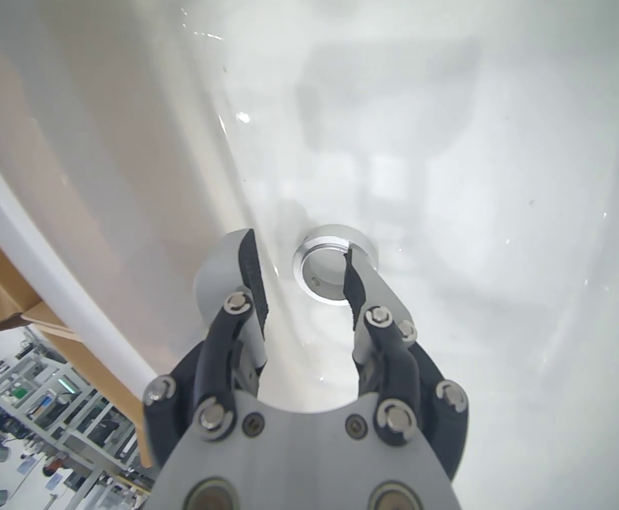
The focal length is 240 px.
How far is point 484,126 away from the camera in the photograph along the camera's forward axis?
3.73 inches

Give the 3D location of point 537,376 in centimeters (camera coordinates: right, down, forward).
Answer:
(15.2, 8.1, 15.2)

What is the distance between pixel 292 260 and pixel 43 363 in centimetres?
458.6

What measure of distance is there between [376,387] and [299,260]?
0.085 meters

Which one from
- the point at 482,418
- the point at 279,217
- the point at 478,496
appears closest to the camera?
the point at 279,217

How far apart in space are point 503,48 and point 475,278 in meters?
0.102

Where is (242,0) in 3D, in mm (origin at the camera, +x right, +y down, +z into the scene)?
(-28, -106, 93)

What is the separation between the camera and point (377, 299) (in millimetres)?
96

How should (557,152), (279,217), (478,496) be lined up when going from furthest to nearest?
1. (478,496)
2. (279,217)
3. (557,152)

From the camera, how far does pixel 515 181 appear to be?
0.333ft

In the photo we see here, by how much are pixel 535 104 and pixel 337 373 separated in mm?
214

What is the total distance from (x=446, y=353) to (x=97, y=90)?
9.04 inches

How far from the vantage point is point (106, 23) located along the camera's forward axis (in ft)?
0.269

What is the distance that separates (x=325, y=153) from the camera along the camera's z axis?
4.63 inches

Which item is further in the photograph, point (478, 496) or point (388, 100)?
point (478, 496)

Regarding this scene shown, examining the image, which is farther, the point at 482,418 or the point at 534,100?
the point at 482,418

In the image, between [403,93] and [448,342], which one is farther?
[448,342]

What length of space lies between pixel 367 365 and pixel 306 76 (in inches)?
4.65

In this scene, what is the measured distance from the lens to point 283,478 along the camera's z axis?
0.163 feet

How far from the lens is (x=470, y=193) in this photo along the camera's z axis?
10.9 cm

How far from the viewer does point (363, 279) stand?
0.106 meters

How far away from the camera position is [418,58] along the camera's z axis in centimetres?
8.9

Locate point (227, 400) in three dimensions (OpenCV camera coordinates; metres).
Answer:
(-0.022, 0.038, 0.062)
